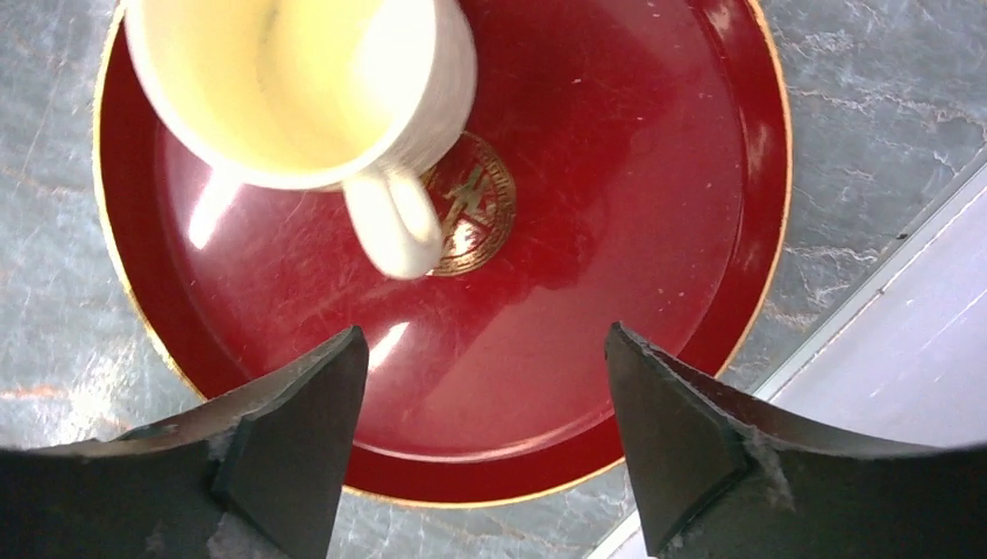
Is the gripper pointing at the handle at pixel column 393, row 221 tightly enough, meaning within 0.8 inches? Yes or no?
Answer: no
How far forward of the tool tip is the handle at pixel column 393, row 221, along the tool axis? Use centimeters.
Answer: 4.0
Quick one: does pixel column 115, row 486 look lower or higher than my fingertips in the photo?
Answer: lower
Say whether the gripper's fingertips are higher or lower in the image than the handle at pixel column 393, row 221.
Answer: lower
